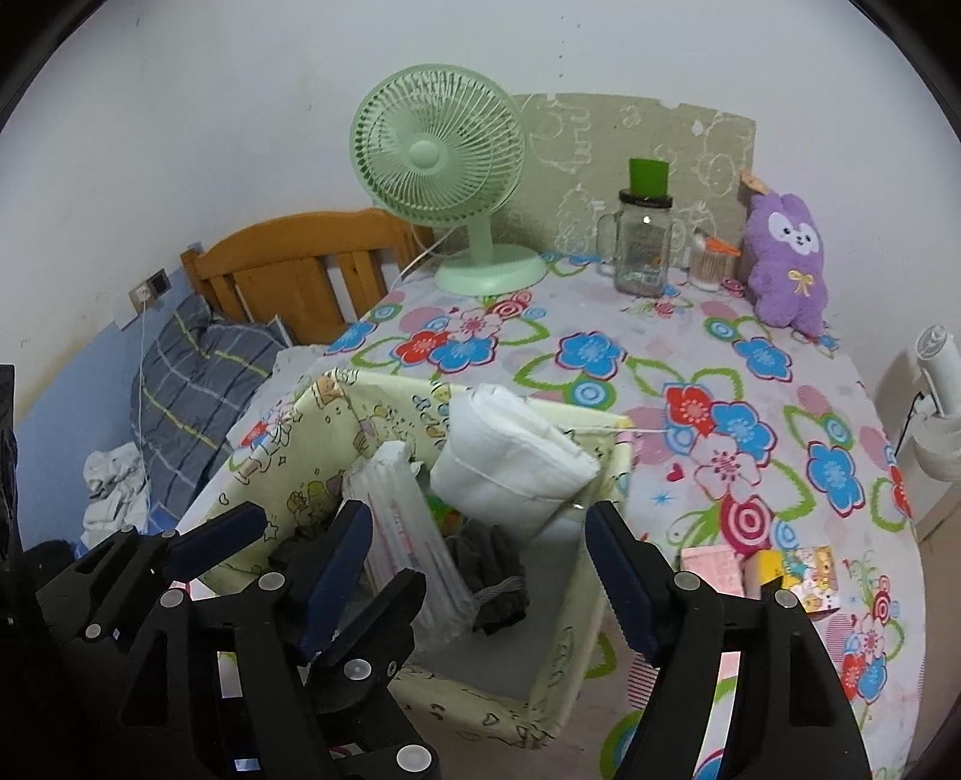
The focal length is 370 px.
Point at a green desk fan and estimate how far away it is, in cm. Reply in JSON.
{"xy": [435, 136], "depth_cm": 31.6}
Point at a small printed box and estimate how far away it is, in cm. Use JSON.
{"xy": [766, 564], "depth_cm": 16.3}
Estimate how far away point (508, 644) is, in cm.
18.1
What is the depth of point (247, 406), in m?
0.742
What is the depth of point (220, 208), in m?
0.746
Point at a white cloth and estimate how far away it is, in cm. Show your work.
Position in the image: (505, 467)
Edges: (449, 423), (556, 509)
Size in the image = √((556 − 449)² + (509 − 423)²) = 137 px
Physical size ≈ 7.1 cm
Distance from the camera = focal length × physical size ÷ size in the image = 370 × 7.1 ÷ 137 = 19.2 cm
